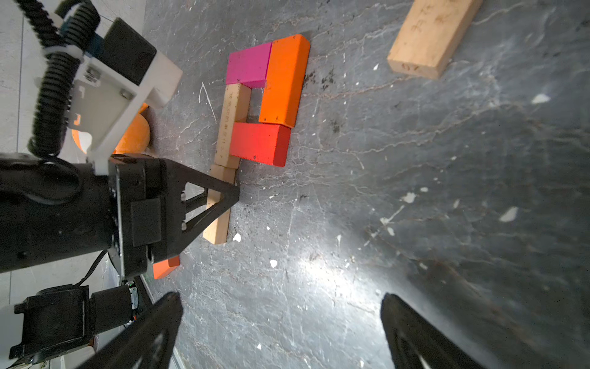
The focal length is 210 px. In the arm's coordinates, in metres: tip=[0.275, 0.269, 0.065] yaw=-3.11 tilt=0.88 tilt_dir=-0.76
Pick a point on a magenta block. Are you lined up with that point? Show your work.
Magenta block: pixel (249, 62)
Going straight down, the gripper lands at: (340, 274)
Gap right in the picture: about -0.074 m
Gap up in the picture: about 0.163 m
Picture right, in the arm's axes = (cos(yaw), sin(yaw)) = (cos(-3.11), sin(-3.11)) = (-1.000, -0.032)
Picture up, in the arm's axes = (-sin(yaw), cos(yaw)) = (0.032, -1.000)
Move = gap right * picture right + gap up * picture up = -0.074 * (-1.000, -0.032) + 0.163 * (0.032, -1.000) = (0.079, -0.161) m
Goal = tip + move = (0.275, 0.269) + (0.079, -0.161) = (0.354, 0.108) m
Distance to move = sqrt(0.079^2 + (-0.161)^2) = 0.179 m
Lined up (within 0.02 m)? 0.179 >= 0.02, so no
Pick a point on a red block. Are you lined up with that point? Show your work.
Red block: pixel (259, 140)
Going straight down, the gripper lands at: (340, 274)
Gap right in the picture: about -0.062 m
Gap up in the picture: about 0.094 m
Picture right, in the arm's axes = (cos(yaw), sin(yaw)) = (cos(-3.11), sin(-3.11)) = (-1.000, -0.032)
Picture up, in the arm's axes = (-sin(yaw), cos(yaw)) = (0.032, -1.000)
Move = gap right * picture right + gap up * picture up = -0.062 * (-1.000, -0.032) + 0.094 * (0.032, -1.000) = (0.065, -0.092) m
Goal = tip + move = (0.275, 0.269) + (0.065, -0.092) = (0.340, 0.177) m
Distance to move = sqrt(0.065^2 + (-0.092)^2) = 0.113 m
Lined up (within 0.02 m)? 0.113 >= 0.02, so no
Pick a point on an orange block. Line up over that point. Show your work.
Orange block: pixel (289, 50)
Going straight down, the gripper lands at: (340, 274)
Gap right in the picture: about -0.026 m
Gap up in the picture: about 0.151 m
Picture right, in the arm's axes = (cos(yaw), sin(yaw)) = (cos(-3.11), sin(-3.11)) = (-1.000, -0.032)
Picture up, in the arm's axes = (-sin(yaw), cos(yaw)) = (0.032, -1.000)
Move = gap right * picture right + gap up * picture up = -0.026 * (-1.000, -0.032) + 0.151 * (0.032, -1.000) = (0.031, -0.150) m
Goal = tip + move = (0.275, 0.269) + (0.031, -0.150) = (0.306, 0.119) m
Distance to move = sqrt(0.031^2 + (-0.150)^2) = 0.153 m
Lined up before the move (within 0.02 m)? 0.153 >= 0.02, so no
